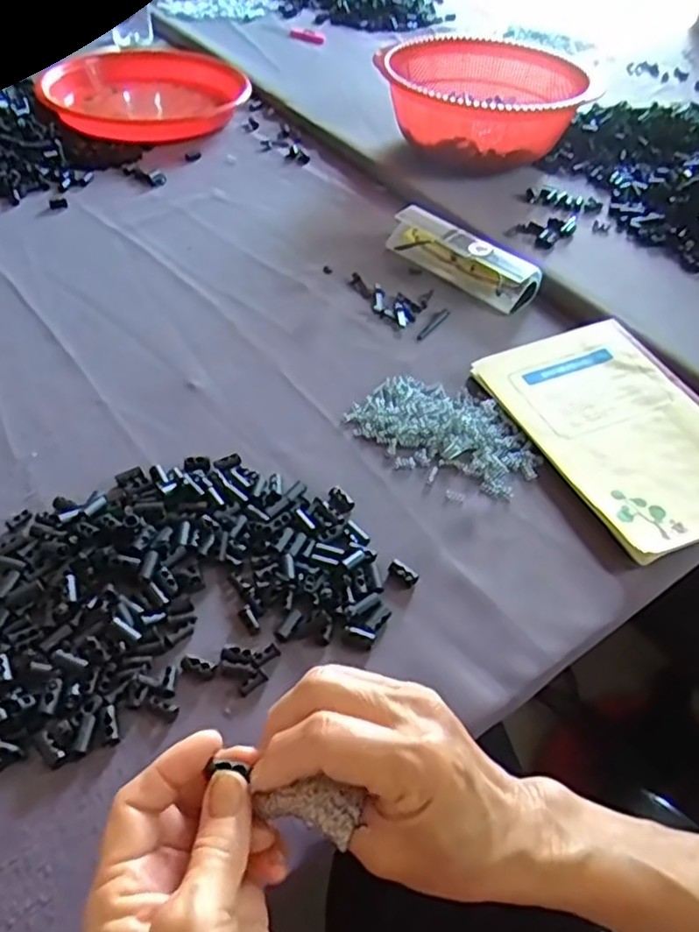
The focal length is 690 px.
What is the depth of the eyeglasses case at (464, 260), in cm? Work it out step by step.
Opposite edges: (394, 227), (534, 297)
True span ≈ 14.7 cm
Span in the image = √((534 - 394)² + (297 - 227)²) = 157 px
Distance from the camera = focal length × true span / span in the image = 690 × 14.7 / 157 = 64.6 cm
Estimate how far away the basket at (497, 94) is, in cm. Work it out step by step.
Opposite edges: (373, 62), (591, 90)
True span ≈ 25.4 cm
Span in the image = √((591 - 373)² + (90 - 62)²) = 220 px
Distance from the camera = focal length × true span / span in the image = 690 × 25.4 / 220 = 79.7 cm
